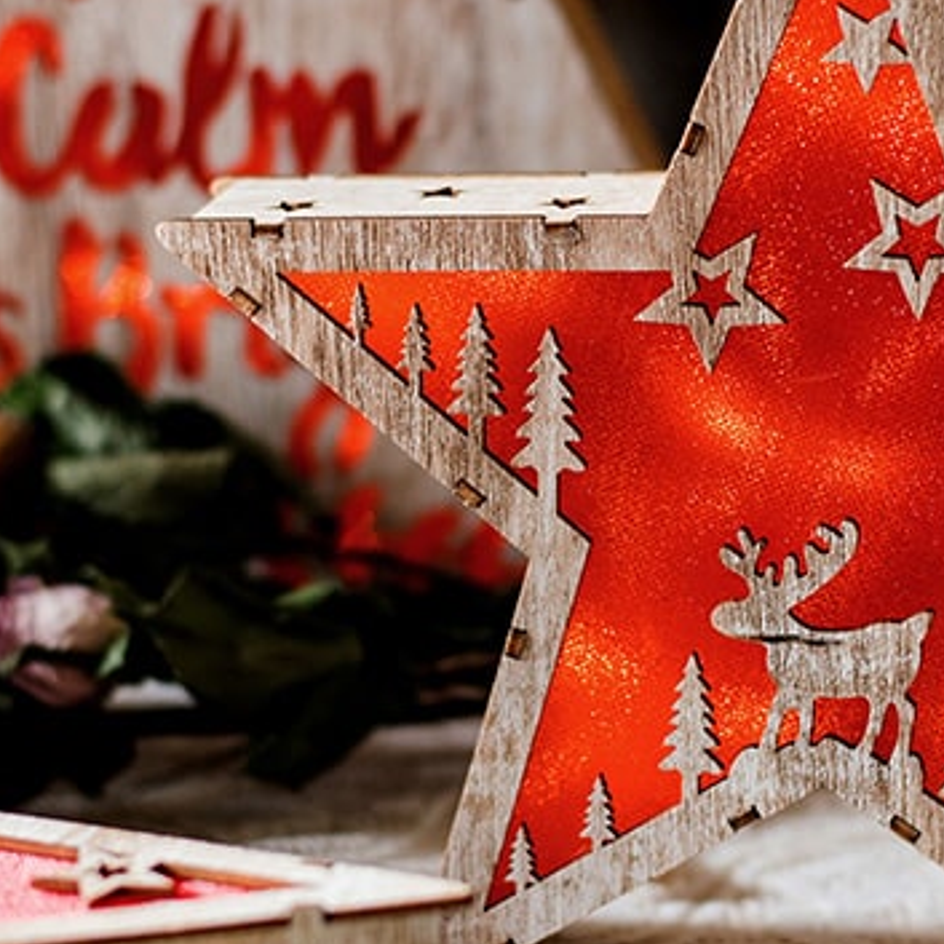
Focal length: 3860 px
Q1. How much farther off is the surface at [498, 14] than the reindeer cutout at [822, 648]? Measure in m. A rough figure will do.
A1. 0.14 m

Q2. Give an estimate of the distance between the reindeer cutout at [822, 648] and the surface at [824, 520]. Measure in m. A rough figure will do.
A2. 0.02 m

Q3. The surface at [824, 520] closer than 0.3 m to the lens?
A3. no

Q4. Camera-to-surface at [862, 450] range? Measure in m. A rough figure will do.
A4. 0.61 m

